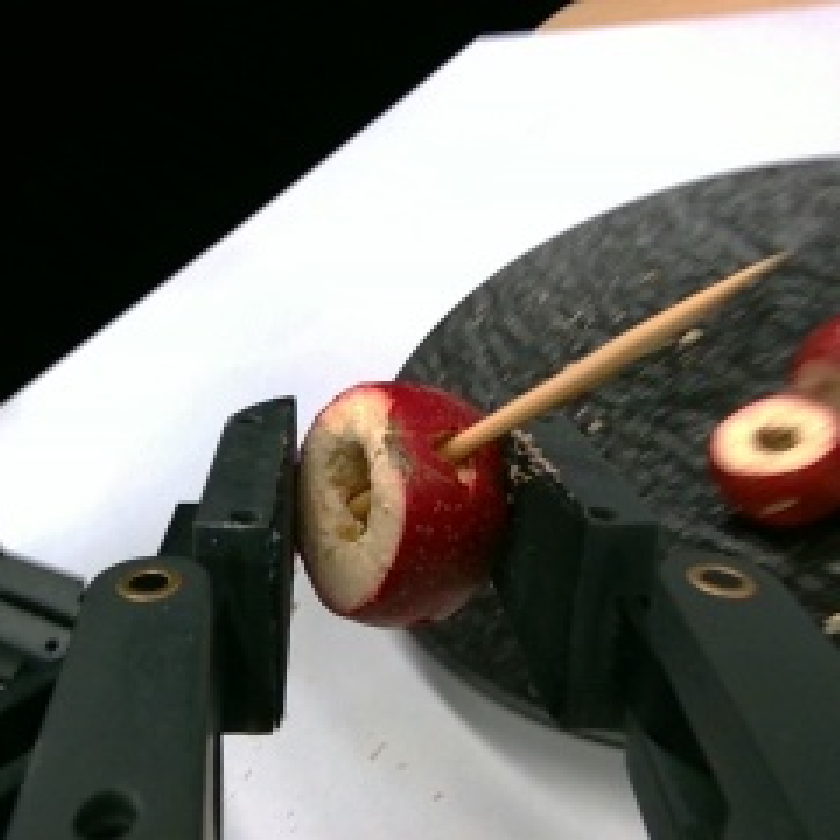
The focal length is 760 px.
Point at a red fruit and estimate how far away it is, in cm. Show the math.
Pixel: (404, 512)
Edges: (402, 386), (402, 624)
Span in the image = 624 - 386 = 238 px
Real span ≈ 2.8 cm
Depth = focal length * real span / span in the image = 760 * 2.8 / 238 = 8.9 cm
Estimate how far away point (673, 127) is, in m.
0.354
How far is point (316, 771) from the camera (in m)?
0.207
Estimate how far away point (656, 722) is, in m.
0.070
